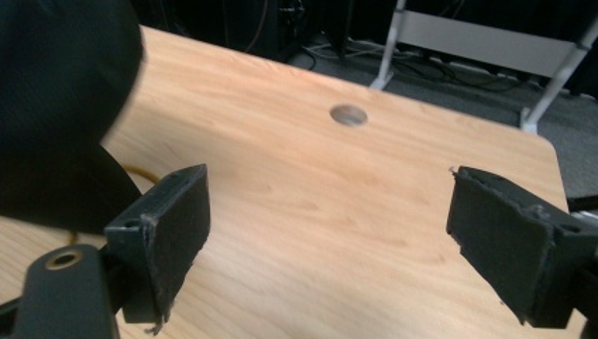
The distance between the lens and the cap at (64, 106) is 12.9 cm.
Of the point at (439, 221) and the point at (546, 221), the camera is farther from the point at (439, 221).
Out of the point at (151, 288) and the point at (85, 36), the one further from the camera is the point at (85, 36).
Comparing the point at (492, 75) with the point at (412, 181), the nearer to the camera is the point at (412, 181).
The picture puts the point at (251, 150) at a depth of 34.5 cm.
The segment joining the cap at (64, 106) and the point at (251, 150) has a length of 22.1 cm.
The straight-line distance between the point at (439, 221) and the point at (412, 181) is 5.2 cm.
